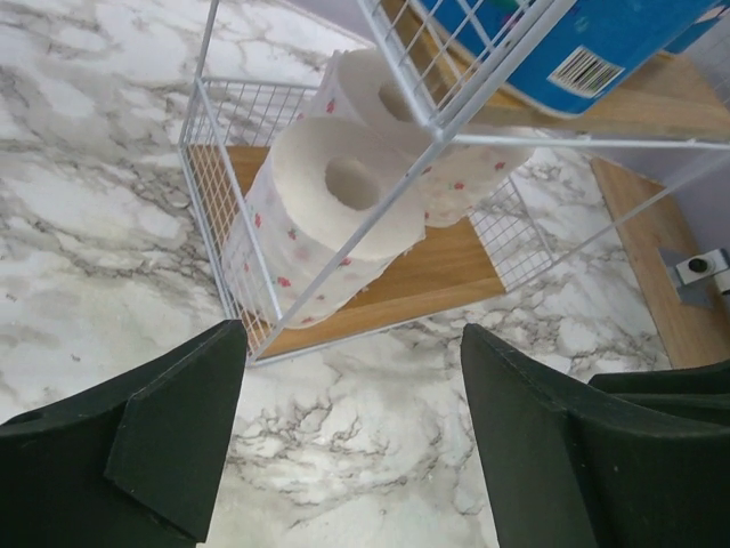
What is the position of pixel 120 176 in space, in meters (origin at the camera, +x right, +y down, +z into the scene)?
(-0.192, -0.080, 0.344)

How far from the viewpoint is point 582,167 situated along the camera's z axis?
0.754 metres

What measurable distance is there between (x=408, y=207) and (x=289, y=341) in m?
0.134

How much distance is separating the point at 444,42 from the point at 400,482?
1.004ft

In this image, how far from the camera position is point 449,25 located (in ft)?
0.477

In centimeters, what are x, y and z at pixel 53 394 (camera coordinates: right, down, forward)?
(-18.7, 6.8, 26.2)

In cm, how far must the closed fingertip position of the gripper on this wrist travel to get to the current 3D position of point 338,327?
21.6

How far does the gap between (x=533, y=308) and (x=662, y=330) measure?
0.857 ft

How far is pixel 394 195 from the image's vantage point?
167mm

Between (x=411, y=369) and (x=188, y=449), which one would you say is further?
(x=411, y=369)

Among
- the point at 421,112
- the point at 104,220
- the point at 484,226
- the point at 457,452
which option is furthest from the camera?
the point at 484,226

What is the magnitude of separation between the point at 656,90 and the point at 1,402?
41.1 centimetres

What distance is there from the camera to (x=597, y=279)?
0.617m

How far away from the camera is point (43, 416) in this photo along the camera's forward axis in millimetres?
74

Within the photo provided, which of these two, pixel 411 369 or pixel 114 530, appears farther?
pixel 411 369

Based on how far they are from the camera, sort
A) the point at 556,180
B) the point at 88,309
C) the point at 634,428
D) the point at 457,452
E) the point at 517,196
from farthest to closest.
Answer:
the point at 556,180
the point at 517,196
the point at 457,452
the point at 88,309
the point at 634,428

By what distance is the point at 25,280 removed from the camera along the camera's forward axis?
28.2 cm

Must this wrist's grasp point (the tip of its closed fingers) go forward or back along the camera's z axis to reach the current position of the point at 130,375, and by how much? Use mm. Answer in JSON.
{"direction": "back", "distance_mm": 51}

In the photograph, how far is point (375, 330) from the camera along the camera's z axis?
0.393 meters

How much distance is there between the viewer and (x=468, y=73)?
13.7 cm

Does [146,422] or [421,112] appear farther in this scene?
[421,112]

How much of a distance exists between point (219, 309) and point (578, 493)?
30.5 cm

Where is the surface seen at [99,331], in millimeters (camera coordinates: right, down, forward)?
(-175, 34, 289)

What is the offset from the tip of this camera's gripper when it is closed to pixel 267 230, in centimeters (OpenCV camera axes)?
(-5.4, -4.8, 11.8)

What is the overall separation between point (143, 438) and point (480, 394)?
0.084 meters

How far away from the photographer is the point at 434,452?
1.214 ft

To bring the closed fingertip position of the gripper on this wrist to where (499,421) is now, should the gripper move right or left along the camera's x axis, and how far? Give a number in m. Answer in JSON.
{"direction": "right", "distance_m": 0.038}
